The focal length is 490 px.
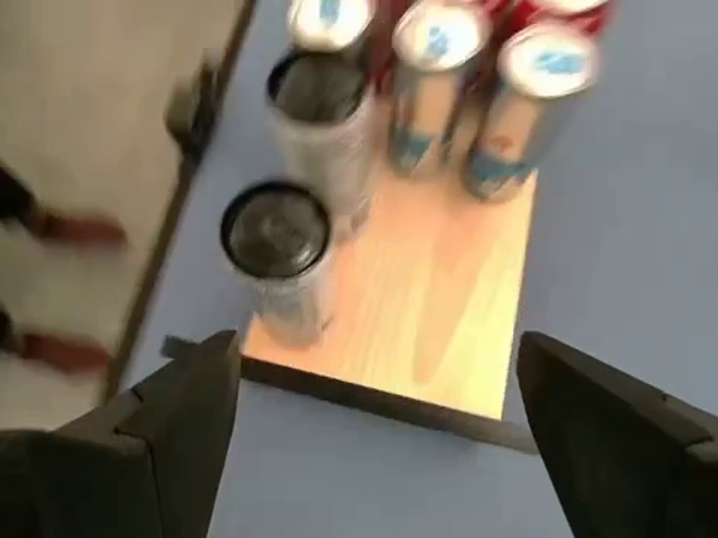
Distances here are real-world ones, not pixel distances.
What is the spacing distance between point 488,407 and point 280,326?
6.38 inches

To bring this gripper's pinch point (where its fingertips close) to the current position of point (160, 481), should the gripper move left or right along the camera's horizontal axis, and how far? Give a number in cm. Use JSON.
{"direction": "left", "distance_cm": 3.4}

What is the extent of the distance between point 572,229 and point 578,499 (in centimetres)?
39.9

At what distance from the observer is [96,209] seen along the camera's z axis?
50.63 inches

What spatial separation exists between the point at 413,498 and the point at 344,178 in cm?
24.9

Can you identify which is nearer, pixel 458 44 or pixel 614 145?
pixel 458 44

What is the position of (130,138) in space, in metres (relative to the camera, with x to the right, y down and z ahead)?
(-0.661, -0.379, 1.367)

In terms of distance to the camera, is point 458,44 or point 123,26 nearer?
point 458,44

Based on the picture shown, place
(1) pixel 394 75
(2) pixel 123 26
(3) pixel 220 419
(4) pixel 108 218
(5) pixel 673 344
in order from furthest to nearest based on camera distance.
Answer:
(2) pixel 123 26 → (4) pixel 108 218 → (5) pixel 673 344 → (1) pixel 394 75 → (3) pixel 220 419

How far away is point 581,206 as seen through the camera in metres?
0.45

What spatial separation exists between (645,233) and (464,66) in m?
0.26

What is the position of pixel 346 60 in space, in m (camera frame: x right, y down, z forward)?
(-0.007, -0.112, 0.259)

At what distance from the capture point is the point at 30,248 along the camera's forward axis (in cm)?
125.5

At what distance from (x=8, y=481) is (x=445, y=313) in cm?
34.7

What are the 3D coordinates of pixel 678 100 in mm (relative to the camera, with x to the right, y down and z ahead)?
(316, -167, 486)

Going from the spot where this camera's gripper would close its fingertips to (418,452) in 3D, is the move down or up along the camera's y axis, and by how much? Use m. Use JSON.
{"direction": "down", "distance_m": 0.126}

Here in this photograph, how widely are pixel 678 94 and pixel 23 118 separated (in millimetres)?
1637

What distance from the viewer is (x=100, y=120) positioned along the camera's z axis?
1.39m

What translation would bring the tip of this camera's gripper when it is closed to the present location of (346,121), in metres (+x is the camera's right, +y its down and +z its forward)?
(-0.013, -0.095, 0.140)

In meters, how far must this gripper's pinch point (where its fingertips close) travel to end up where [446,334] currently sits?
0.27

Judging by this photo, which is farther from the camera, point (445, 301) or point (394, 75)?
point (445, 301)

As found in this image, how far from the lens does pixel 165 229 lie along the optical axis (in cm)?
43.5

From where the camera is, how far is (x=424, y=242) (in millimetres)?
390

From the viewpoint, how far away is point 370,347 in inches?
14.32

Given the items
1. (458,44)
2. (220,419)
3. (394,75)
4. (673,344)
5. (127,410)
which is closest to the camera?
(127,410)

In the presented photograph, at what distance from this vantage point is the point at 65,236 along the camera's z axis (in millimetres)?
1178

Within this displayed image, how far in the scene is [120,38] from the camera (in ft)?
4.91
